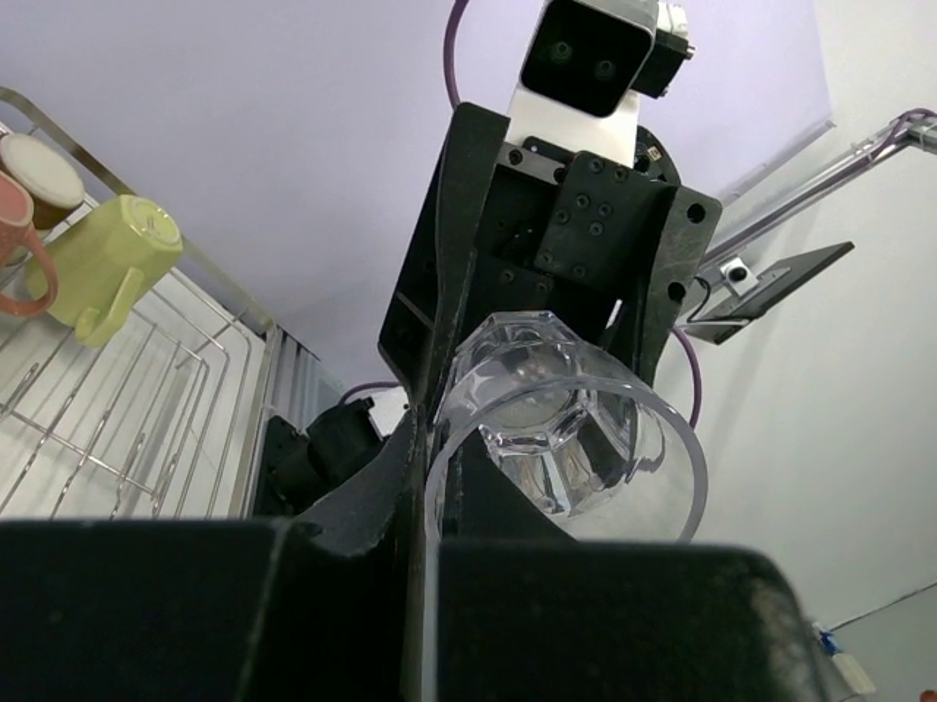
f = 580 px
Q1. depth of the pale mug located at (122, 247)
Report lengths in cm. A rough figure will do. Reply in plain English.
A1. I'd say 47 cm.

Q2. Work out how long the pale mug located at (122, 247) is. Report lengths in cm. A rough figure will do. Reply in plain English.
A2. Around 13 cm long.

